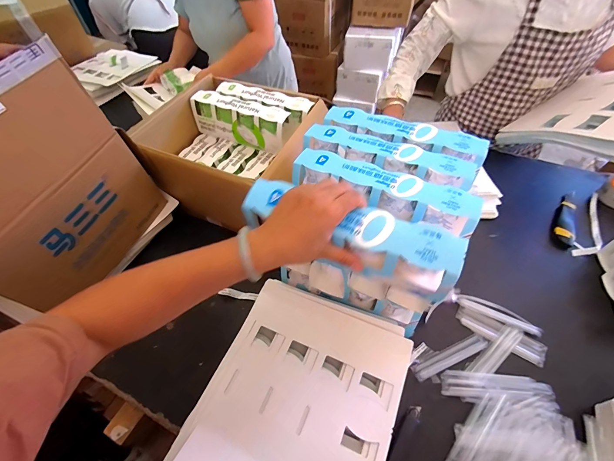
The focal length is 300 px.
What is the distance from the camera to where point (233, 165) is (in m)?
0.744

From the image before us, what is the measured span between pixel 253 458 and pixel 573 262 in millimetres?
765

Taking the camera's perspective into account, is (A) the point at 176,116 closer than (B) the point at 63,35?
Yes

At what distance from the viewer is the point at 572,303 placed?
2.078 ft

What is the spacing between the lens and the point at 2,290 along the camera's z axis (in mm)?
463

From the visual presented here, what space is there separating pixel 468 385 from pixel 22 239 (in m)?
0.761

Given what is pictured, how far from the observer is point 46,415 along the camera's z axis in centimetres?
24.1

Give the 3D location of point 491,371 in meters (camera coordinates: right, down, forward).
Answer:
(0.328, 0.249, 0.529)

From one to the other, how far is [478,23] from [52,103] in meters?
0.891

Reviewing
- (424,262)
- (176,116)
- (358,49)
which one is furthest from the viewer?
(358,49)

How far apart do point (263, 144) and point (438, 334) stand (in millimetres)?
578

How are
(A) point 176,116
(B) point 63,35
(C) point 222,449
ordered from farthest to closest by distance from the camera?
(B) point 63,35 > (A) point 176,116 > (C) point 222,449

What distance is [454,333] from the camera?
580 millimetres

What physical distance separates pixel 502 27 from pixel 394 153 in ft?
1.765

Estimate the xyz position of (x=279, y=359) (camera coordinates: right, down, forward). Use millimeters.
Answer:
(-48, 219, 504)

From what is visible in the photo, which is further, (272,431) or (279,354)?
(279,354)

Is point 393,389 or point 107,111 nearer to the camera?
point 393,389

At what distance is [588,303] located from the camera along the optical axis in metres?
0.621

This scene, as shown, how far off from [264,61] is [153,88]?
38.5 centimetres

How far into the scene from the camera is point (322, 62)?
158.1 cm

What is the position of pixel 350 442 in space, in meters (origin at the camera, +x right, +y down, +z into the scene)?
(0.063, 0.308, 0.431)

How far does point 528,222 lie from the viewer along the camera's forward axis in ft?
2.425

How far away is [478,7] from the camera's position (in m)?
0.711
